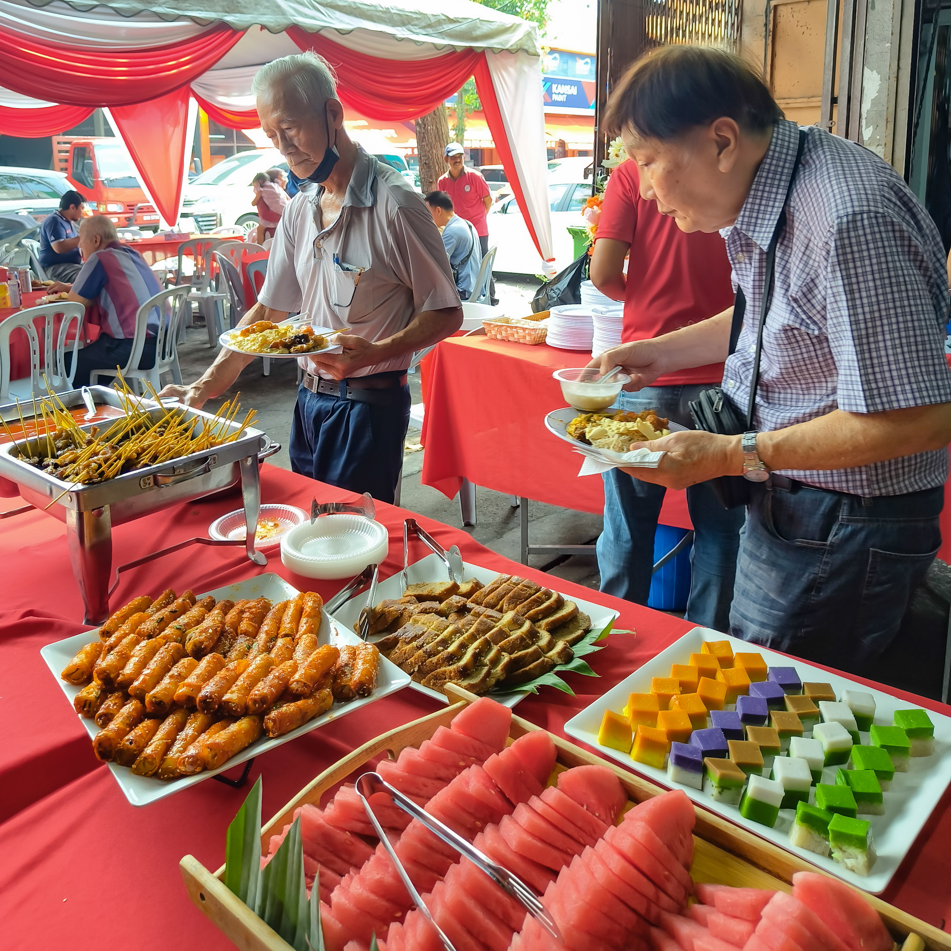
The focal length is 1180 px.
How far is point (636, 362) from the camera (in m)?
2.63
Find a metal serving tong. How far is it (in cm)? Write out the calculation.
Position in the image: (434, 549)
Endpoints: (403, 536), (462, 573)
Apparent size = √((462 − 403)² + (573 − 536)²) = 70 px
Real size ≈ 13.0 cm
Depth = focal length × real size ÷ apparent size = 1180 × 13.0 ÷ 70 = 219.1 cm
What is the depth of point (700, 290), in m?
3.11
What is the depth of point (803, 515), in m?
2.13
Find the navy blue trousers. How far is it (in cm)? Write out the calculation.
Position in the image: (351, 440)
Endpoints: (291, 431), (402, 450)
Apparent size = √((402 − 291)² + (450 − 431)²) = 113 px
Real size ≈ 30.5 cm
Depth = focal length × real size ÷ apparent size = 1180 × 30.5 ÷ 113 = 318.5 cm
